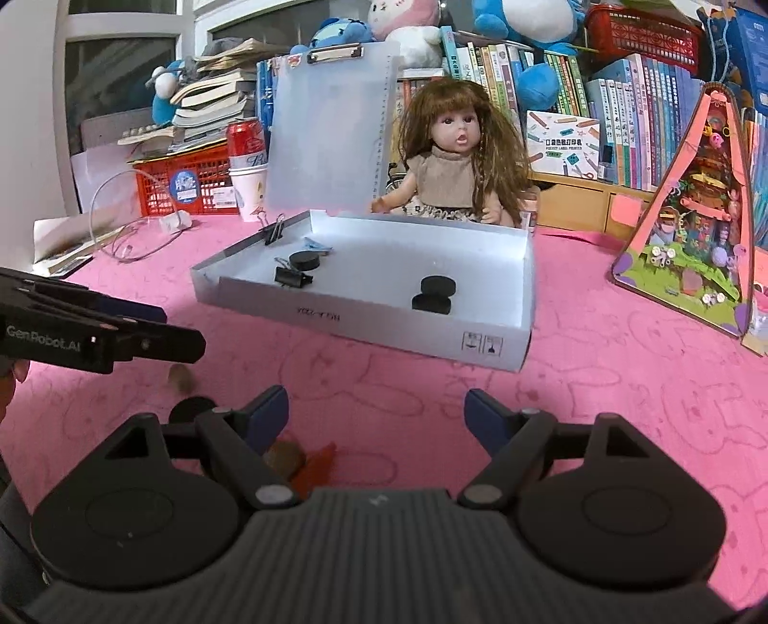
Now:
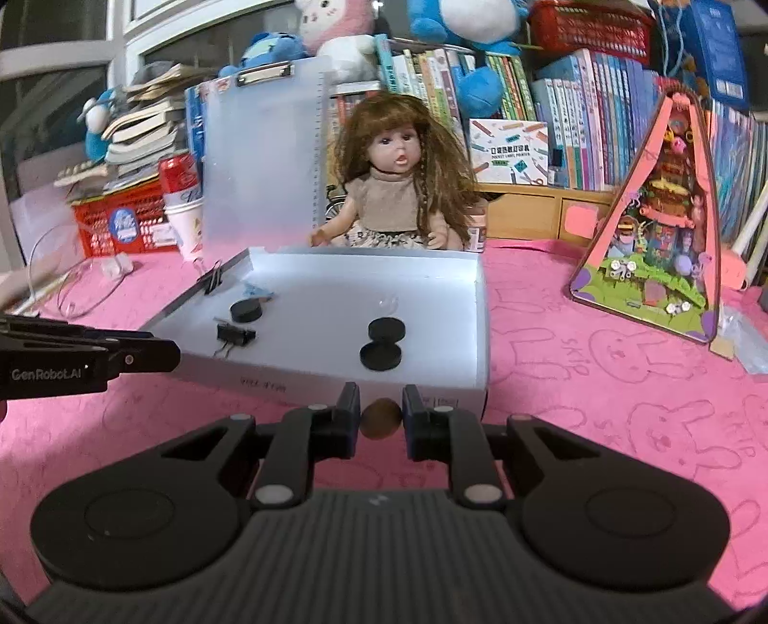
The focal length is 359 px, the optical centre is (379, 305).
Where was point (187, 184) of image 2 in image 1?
[254, 148]
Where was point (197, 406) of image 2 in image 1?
[248, 333]
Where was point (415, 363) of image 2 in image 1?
[463, 315]
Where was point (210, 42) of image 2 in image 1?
[273, 26]
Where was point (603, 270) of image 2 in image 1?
[644, 256]
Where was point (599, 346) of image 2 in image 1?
[637, 324]
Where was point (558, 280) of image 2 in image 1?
[603, 267]
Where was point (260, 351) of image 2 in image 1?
[317, 289]
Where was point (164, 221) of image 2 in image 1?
[226, 185]
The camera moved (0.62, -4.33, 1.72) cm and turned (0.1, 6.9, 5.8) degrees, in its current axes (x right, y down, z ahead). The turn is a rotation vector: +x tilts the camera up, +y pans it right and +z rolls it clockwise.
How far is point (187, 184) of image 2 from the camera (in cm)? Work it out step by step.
In image 1: (254, 148)
Lens distortion: too large to triangulate
Depth by eye ≈ 49.1 cm
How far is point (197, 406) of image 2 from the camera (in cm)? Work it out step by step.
In image 1: (248, 333)
Lens distortion: too large to triangulate
Depth by eye ≈ 24.6 cm
